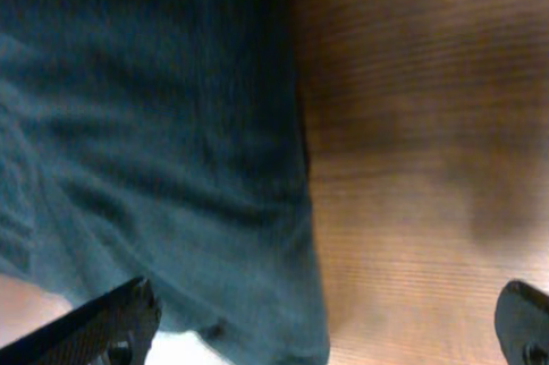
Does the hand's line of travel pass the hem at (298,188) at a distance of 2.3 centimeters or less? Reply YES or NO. YES
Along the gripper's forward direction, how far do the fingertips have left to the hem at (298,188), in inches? about 1.7 inches
